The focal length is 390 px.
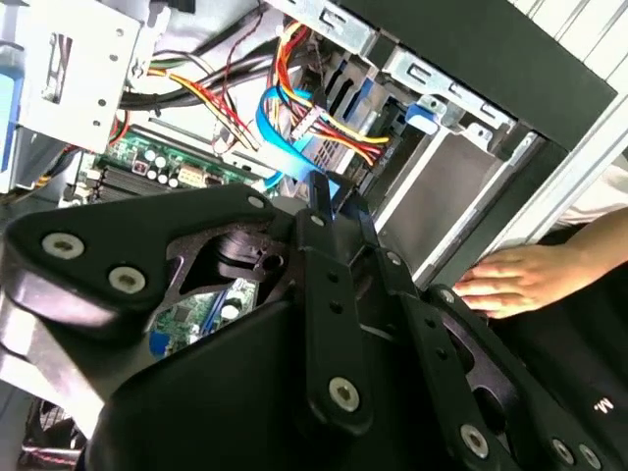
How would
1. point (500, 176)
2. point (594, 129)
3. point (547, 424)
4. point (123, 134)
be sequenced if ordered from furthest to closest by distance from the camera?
1. point (594, 129)
2. point (123, 134)
3. point (500, 176)
4. point (547, 424)

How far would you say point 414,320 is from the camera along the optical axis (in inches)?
3.61

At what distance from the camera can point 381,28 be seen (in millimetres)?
159

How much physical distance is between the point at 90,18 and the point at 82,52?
0.014 meters

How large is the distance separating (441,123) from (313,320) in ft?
0.549

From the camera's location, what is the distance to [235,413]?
0.200ft

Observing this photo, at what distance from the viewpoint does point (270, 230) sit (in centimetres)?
11.7

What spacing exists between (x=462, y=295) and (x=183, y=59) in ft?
1.336

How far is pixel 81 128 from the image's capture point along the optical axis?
6.58 inches

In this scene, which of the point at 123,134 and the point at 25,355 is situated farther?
the point at 123,134

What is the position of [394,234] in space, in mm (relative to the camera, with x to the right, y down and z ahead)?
(69, 0, 324)

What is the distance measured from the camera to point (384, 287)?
11.0 cm

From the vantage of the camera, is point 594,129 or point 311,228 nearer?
point 311,228

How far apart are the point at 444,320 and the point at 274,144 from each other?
3.77 inches

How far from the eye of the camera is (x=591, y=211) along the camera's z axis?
738mm

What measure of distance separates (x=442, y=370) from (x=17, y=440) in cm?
37.8

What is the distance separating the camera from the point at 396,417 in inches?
2.88

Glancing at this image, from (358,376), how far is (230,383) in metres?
0.023

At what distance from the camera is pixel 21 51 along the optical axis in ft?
0.485

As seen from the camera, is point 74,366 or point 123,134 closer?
point 74,366

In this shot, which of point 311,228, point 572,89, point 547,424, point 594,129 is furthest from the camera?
point 594,129

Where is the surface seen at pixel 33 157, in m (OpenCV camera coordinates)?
(-0.143, -0.039, 0.196)

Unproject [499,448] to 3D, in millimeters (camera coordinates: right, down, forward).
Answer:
(33, 38, 68)
